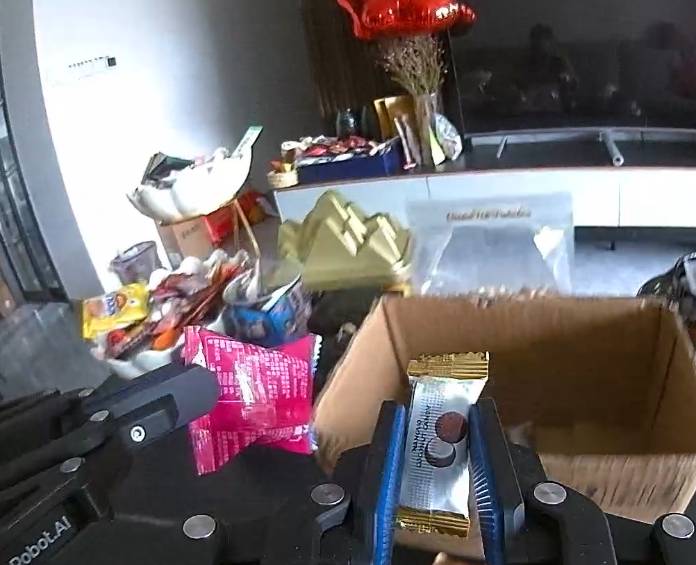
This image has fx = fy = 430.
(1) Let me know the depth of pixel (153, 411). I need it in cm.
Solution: About 12.6 cm.
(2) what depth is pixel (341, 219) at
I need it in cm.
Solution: I'd estimate 54.5 cm.
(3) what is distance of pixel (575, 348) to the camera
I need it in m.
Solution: It's about 0.298 m away.
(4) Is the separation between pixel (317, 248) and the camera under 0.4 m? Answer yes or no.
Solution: no
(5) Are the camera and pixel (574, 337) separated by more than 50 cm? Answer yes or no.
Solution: no
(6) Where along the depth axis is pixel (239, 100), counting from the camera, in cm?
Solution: 294.4 cm or so.
